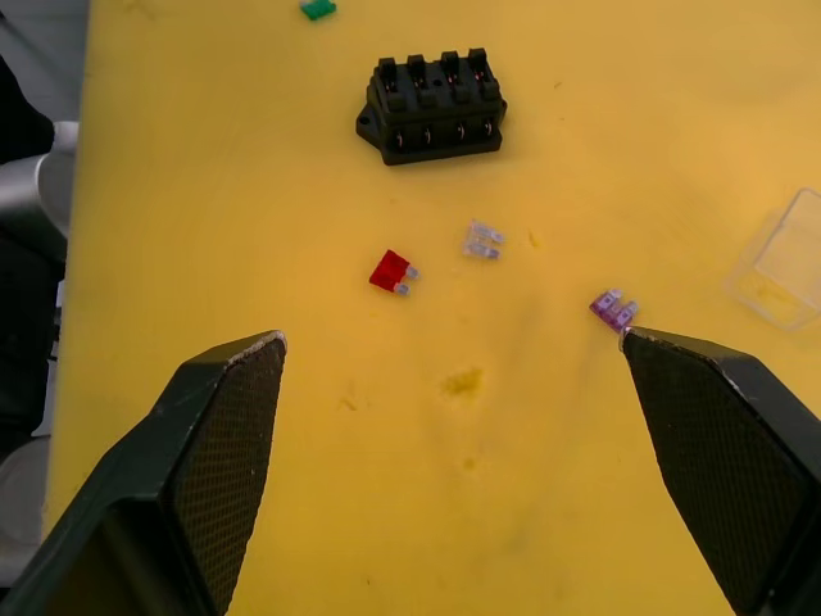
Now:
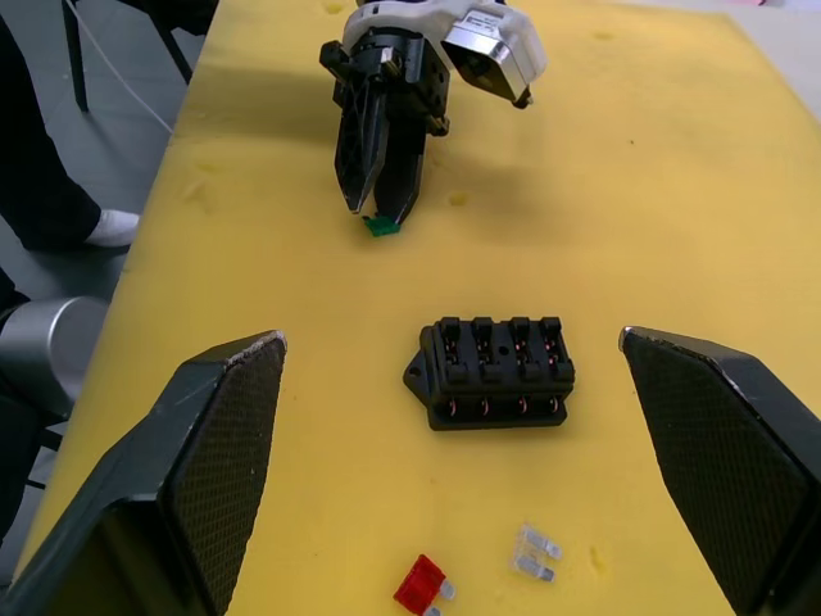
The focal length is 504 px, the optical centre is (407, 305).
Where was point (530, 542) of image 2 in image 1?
[477, 233]
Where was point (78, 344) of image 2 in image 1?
[64, 194]
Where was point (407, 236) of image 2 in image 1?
[343, 15]
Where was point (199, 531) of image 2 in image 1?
on the gripper
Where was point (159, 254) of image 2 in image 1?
[113, 59]
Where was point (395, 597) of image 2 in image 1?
[370, 281]
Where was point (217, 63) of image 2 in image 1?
out of view
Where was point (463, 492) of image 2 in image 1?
[418, 206]
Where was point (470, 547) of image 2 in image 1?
[427, 242]
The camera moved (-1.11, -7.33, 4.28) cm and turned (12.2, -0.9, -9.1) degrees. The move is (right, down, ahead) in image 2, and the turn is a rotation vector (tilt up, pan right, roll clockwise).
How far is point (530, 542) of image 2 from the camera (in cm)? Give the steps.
In image 1: (477, 233)
Lens distortion: small
With the camera's turn undone = (477, 233) rotated by (-12.2, 0.9, 9.1) degrees = (487, 353)
Parallax in y = 353 - 542 = -189 px
Pixels from centre = 353 - 305 = 48 px
Depth = (focal length * move down - pixels from centre * move ahead) / parallax = (504 * (-7.33) - 48 * 4.28) / (-189) = (-3694.32 - 205.44) / (-189) = -3899.76 / (-189) = 20.6 cm
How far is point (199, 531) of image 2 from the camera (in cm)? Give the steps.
In image 1: it moves with the camera, so can't triangulate
Estimated depth: about 6.3 cm
